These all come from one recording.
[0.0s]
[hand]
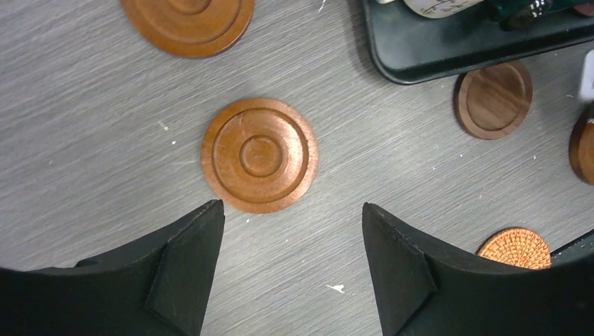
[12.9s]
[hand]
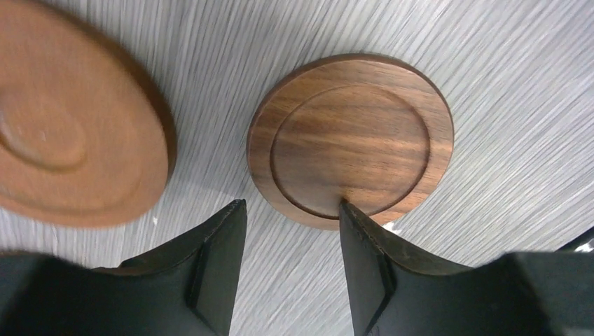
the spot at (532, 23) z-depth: 106 mm
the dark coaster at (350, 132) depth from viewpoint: 118 mm
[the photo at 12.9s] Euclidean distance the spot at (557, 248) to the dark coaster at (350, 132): 155 mm
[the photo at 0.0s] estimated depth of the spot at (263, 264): 314 mm
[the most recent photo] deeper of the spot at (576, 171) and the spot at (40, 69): The spot at (576, 171)
